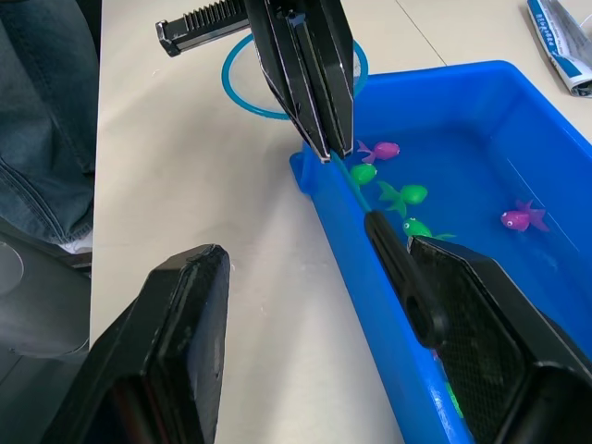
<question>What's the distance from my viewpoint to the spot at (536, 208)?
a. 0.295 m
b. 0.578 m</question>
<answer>a</answer>
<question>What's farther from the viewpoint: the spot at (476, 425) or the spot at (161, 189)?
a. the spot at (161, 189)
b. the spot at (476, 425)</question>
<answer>a</answer>
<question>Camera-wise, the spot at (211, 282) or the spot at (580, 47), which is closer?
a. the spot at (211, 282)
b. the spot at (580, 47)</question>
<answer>a</answer>
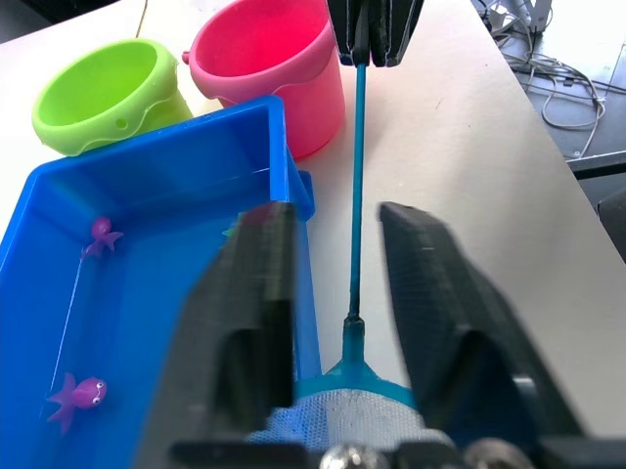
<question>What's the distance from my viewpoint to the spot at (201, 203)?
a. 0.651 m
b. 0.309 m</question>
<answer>b</answer>
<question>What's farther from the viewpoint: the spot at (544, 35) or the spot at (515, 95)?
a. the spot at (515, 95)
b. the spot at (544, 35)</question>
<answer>b</answer>
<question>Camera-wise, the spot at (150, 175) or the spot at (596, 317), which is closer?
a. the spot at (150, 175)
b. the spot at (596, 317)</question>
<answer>b</answer>
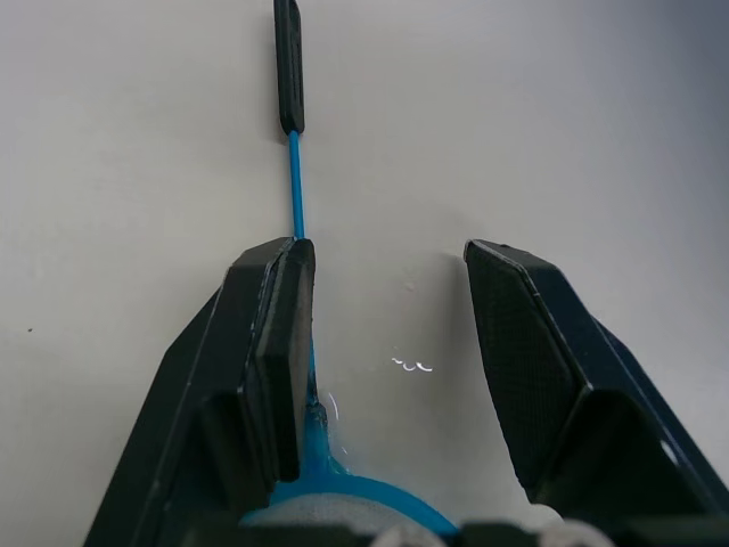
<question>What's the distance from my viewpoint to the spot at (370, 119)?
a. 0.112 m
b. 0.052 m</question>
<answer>a</answer>
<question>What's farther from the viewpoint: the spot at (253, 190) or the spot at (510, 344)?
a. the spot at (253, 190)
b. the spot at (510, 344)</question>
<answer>a</answer>
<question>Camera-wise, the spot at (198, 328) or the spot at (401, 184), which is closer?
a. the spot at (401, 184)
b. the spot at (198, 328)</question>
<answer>b</answer>
